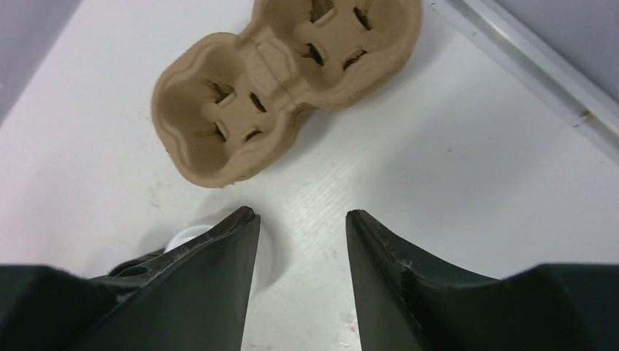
<question>Measure the straight-line distance from the spot at pixel (244, 269) to the spot at pixel (553, 133).
A) 19.3 cm
B) 27.4 cm</question>
<answer>B)</answer>
<question>From where the camera sits, does the spot at pixel (590, 202) lie nearer than the spot at pixel (411, 308)?
A) Yes
B) No</question>
<answer>B)</answer>
<question>Is distance camera to the spot at pixel (390, 202) smaller than 20 cm?
A) No
B) Yes</question>
<answer>A)</answer>
